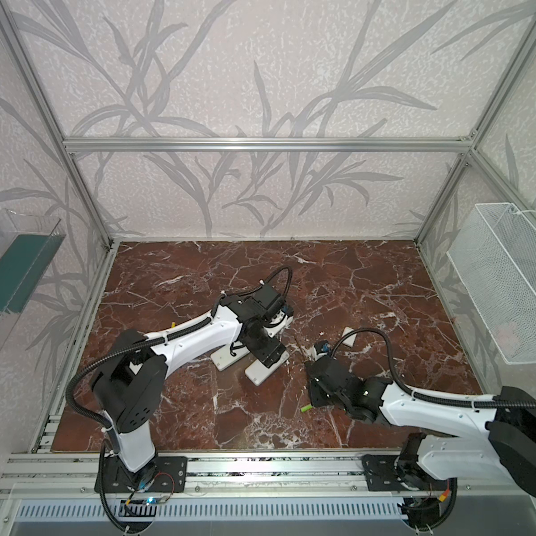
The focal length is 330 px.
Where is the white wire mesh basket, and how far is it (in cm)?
(527, 312), 78.9 cm
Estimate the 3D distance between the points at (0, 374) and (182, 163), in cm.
74.0
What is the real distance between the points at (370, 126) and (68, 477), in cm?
120.6
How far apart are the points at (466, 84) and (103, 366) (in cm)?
108.4
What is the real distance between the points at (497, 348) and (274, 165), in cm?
77.3
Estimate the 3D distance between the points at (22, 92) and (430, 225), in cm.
132.5
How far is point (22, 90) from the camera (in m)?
0.83
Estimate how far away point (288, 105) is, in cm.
91.4
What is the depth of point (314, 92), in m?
0.89
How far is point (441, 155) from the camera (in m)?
1.03
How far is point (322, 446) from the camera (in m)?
0.80
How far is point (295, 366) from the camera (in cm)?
93.3
